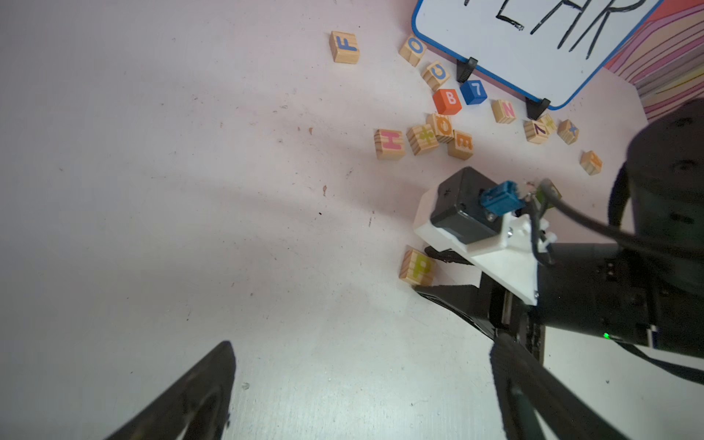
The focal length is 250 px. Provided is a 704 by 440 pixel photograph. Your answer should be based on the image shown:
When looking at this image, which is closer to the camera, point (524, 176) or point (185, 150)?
point (185, 150)

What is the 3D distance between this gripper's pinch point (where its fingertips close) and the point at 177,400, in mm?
56

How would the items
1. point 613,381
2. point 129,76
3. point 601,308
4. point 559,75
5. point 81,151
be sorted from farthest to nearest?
point 559,75
point 613,381
point 129,76
point 81,151
point 601,308

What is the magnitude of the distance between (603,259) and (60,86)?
1.337ft

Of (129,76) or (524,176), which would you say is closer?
(129,76)

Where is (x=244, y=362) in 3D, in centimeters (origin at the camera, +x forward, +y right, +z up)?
(18.7, -8.2, -10.4)

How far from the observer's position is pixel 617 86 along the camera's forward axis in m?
0.59

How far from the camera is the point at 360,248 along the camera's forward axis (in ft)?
0.80

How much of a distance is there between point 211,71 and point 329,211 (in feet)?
0.56

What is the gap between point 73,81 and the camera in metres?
0.20

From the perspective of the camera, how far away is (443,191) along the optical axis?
0.515 feet

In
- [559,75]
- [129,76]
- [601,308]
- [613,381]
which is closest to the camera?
[601,308]

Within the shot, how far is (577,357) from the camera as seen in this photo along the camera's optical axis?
312mm

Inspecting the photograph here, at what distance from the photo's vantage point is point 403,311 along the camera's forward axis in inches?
9.59

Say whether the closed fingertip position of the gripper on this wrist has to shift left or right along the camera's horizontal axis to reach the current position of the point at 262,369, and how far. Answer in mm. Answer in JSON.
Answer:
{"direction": "left", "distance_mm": 70}

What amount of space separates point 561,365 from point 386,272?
25.5cm

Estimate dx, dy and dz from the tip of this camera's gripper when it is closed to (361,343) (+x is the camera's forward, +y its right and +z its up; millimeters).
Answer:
(126, 8, -56)

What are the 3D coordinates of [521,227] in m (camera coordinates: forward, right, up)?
(0.149, 0.102, -0.006)

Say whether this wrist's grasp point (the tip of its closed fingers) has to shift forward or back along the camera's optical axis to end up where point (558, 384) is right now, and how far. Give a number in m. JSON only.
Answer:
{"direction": "back", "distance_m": 0.028}

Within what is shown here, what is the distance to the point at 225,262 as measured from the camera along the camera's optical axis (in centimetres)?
20.0

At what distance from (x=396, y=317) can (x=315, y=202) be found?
13.1cm

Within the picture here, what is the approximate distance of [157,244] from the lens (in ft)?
0.61

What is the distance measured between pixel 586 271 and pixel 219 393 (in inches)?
8.40

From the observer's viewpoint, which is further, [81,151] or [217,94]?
[217,94]

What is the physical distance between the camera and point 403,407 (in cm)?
22.0

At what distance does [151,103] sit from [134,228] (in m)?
0.10

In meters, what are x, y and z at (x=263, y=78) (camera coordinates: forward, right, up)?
(0.256, -0.092, 0.134)
